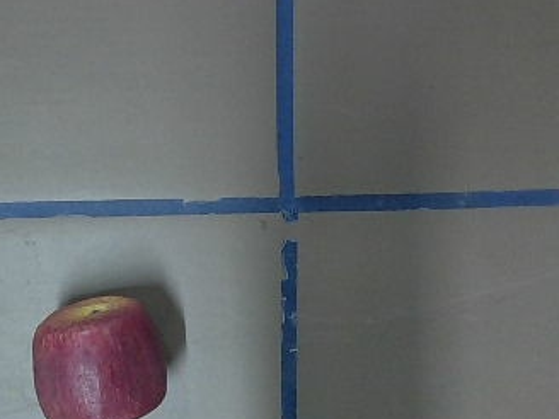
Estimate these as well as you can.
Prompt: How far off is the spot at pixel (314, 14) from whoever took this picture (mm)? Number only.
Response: 472

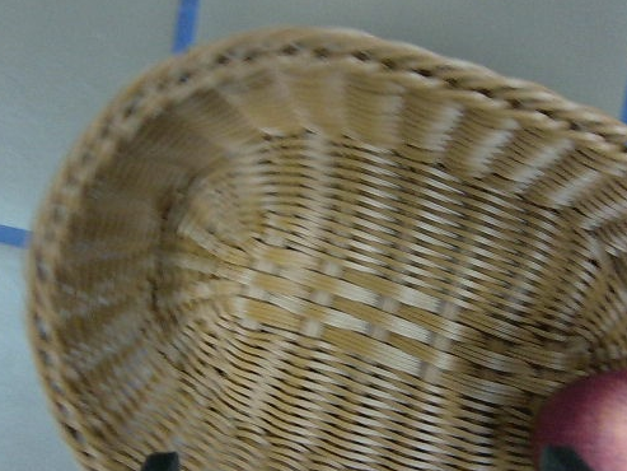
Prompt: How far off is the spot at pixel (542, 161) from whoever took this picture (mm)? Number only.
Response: 269

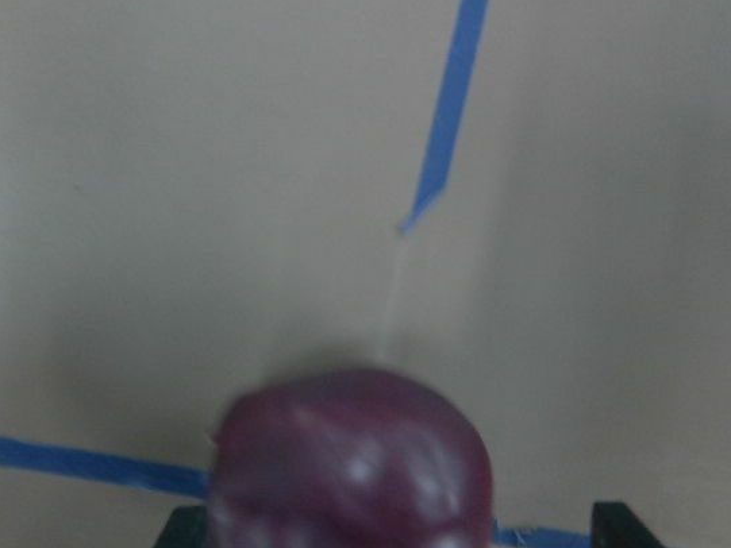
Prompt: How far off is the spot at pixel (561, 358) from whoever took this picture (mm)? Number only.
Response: 230

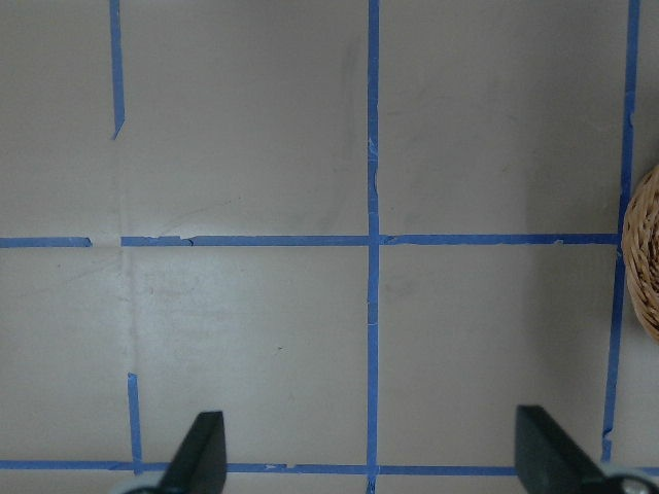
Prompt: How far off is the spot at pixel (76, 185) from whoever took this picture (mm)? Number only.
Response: 465

